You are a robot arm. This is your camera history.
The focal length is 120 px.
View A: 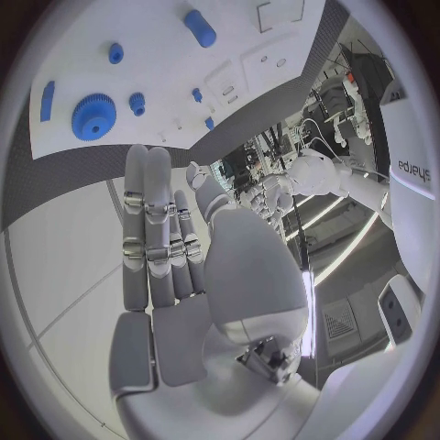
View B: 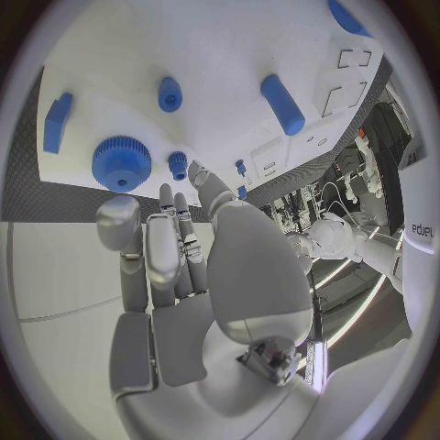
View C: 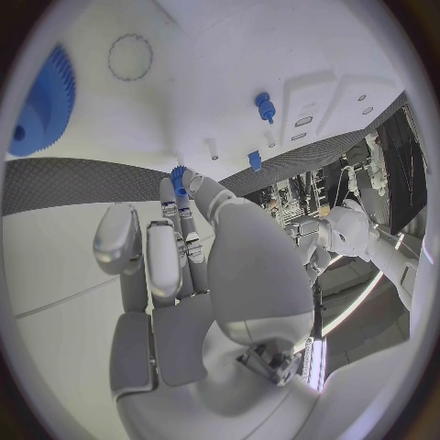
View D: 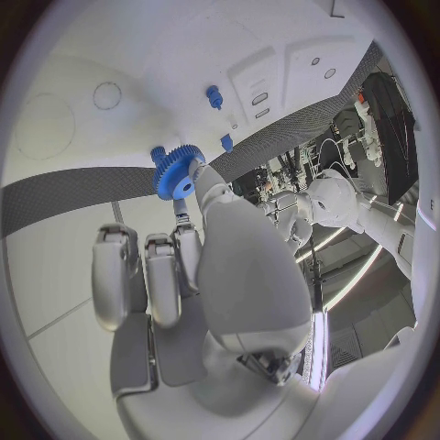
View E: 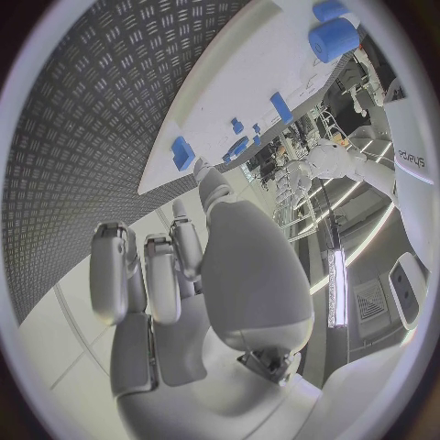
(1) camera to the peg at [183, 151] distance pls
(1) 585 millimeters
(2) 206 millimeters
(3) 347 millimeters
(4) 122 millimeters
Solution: (4) 122 millimeters
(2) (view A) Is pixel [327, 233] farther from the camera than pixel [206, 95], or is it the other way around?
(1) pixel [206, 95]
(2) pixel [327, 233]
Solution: (2) pixel [327, 233]
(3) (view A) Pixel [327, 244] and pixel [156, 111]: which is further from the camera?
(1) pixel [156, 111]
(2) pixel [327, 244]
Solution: (2) pixel [327, 244]
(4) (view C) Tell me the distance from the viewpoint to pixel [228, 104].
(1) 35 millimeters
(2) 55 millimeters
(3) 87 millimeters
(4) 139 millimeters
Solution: (3) 87 millimeters
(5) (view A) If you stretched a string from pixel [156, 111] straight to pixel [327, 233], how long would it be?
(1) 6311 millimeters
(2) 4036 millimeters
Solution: (2) 4036 millimeters
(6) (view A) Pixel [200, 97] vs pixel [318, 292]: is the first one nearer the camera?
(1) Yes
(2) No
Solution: (1) Yes
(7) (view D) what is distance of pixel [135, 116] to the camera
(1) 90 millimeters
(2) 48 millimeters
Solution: (1) 90 millimeters
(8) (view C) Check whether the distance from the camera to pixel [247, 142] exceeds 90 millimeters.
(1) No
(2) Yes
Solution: (2) Yes
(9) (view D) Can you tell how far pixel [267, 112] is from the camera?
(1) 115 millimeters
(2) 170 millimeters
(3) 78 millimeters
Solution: (2) 170 millimeters
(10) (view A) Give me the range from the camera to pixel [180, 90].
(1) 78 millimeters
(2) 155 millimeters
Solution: (2) 155 millimeters
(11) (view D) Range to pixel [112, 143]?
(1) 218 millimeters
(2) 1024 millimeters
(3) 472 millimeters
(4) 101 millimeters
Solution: (4) 101 millimeters
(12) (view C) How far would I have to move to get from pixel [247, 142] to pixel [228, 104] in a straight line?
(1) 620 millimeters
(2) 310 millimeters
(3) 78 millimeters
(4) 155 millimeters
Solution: (3) 78 millimeters
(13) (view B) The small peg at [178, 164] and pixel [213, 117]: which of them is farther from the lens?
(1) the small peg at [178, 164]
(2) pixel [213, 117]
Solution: (1) the small peg at [178, 164]
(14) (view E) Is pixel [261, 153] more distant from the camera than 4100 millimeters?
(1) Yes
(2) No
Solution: (2) No
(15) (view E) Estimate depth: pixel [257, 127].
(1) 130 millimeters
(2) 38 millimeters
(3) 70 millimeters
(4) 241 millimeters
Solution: (4) 241 millimeters
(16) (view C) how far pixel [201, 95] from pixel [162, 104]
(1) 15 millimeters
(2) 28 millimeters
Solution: (2) 28 millimeters
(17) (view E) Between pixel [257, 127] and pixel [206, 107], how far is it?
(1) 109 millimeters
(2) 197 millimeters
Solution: (2) 197 millimeters
